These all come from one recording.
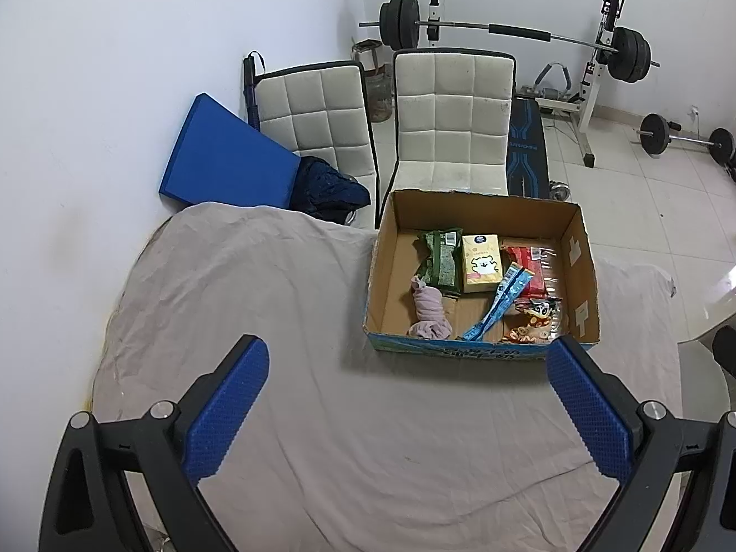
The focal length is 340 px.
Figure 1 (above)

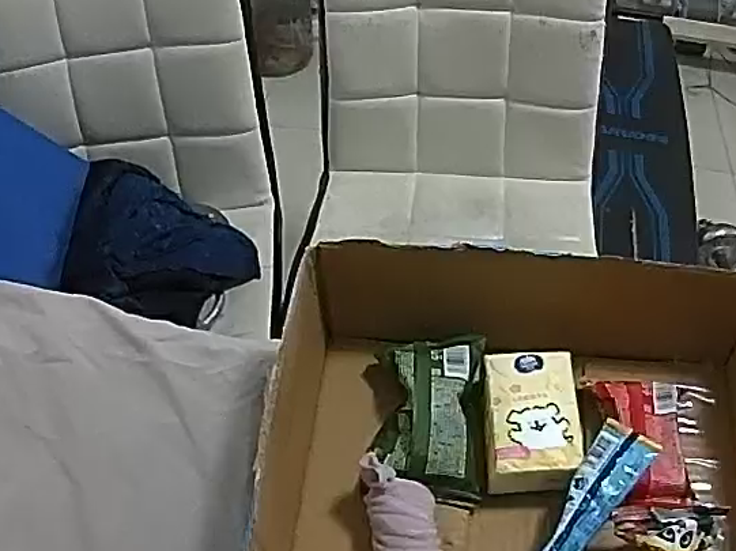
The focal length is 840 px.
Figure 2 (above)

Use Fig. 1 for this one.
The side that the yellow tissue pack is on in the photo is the right.
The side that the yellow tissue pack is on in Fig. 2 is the right.
